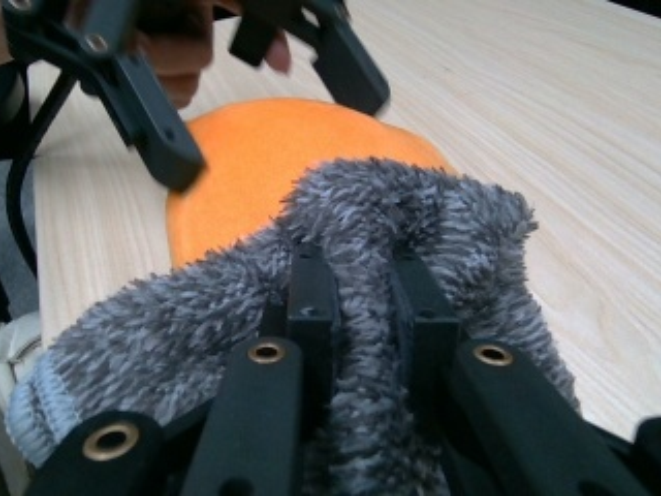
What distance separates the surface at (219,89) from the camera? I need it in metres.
about 0.378 metres
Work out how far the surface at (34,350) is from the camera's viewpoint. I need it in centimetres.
about 28.6 centimetres
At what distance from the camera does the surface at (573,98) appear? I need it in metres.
about 0.364 metres
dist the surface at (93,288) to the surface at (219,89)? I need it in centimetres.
about 21.8 centimetres
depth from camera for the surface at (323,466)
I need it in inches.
about 2.8 inches
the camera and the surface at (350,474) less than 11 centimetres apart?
yes
